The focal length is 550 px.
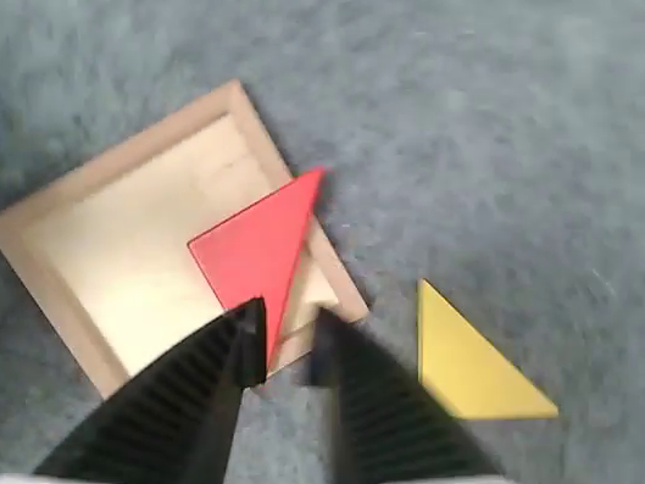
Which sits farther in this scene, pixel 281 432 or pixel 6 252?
pixel 281 432

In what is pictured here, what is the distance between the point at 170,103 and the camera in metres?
0.243

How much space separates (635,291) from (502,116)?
0.371 feet

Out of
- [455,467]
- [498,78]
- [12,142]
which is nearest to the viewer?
[455,467]

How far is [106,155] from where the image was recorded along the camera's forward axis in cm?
24.0

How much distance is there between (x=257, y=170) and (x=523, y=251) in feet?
0.444

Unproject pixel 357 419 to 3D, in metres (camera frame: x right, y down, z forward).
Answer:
(0.006, 0.029, 0.092)

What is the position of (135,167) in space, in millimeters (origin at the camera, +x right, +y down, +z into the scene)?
(-83, -33, 244)

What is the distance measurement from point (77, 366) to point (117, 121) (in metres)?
0.112

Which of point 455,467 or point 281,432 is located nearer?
point 455,467

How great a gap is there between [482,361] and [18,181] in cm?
22.7

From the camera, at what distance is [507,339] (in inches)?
10.84

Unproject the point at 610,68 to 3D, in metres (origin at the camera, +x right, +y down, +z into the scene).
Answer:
(0.141, -0.085, 0.271)

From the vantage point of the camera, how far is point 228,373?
0.102 m

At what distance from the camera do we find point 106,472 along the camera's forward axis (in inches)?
3.03

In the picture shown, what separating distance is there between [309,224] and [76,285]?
0.108 meters

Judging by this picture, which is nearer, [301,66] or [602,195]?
[301,66]

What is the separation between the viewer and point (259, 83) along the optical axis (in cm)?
24.8

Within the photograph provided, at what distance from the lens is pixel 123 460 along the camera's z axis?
0.260ft

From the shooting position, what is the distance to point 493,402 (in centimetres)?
26.9

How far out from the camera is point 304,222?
24.5 cm

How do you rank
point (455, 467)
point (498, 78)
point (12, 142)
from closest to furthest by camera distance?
point (455, 467)
point (12, 142)
point (498, 78)

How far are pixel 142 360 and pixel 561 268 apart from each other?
20.6 centimetres
